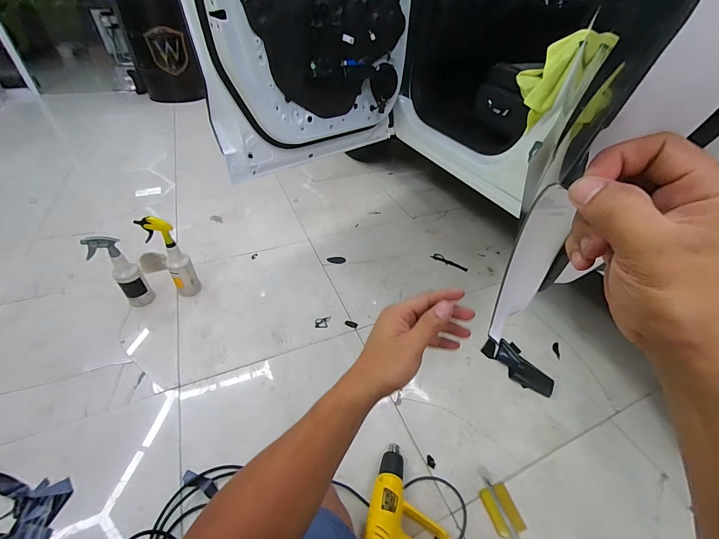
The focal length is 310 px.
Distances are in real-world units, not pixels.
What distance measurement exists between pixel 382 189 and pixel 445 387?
1.348 meters

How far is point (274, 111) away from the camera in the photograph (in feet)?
3.970

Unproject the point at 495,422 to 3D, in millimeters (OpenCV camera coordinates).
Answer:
(418, 468, 959)

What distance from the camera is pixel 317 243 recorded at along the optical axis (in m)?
1.574

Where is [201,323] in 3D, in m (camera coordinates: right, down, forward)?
(-0.607, 0.209, 1.201)

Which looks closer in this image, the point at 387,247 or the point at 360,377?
the point at 360,377

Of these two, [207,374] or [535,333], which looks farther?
[535,333]

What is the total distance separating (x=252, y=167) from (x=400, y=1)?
100.0cm

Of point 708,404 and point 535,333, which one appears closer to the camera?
point 708,404

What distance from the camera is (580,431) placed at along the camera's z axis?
3.058ft

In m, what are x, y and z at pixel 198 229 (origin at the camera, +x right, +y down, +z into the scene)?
(-0.821, -0.206, 1.593)

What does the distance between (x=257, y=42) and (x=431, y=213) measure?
3.890 ft

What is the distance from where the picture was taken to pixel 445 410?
3.192 ft

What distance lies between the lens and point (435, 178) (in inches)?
88.41

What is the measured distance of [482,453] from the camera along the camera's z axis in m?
0.887

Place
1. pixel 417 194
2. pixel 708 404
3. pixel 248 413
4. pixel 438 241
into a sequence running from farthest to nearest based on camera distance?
pixel 417 194 > pixel 438 241 > pixel 248 413 > pixel 708 404

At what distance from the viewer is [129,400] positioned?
3.191ft

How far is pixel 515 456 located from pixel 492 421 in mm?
104

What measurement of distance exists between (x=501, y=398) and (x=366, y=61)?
4.796 feet

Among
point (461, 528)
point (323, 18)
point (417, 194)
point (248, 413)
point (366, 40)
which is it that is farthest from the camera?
point (417, 194)

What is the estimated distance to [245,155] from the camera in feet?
4.187

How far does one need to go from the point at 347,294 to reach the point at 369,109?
0.936m

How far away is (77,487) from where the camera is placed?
83.0 cm
